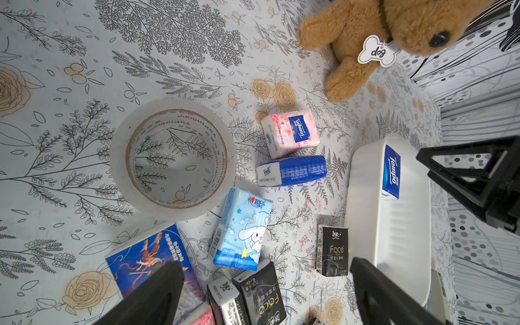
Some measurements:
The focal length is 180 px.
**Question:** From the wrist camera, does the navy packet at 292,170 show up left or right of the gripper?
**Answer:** Right.

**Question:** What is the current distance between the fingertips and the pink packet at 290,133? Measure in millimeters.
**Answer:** Roughly 170 millimeters.

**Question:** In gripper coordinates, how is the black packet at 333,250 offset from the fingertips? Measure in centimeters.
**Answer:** 9.9 centimeters right, 13.0 centimeters down, 11.6 centimeters forward.

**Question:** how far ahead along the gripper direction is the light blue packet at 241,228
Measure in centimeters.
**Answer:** Roughly 7.8 centimeters.

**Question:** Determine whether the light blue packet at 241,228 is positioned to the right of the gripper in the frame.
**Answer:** No.

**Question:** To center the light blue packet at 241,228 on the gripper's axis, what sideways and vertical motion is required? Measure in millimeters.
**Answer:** 22 millimeters left, 53 millimeters down.

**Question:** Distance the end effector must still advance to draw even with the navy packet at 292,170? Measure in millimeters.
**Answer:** Roughly 117 millimeters.

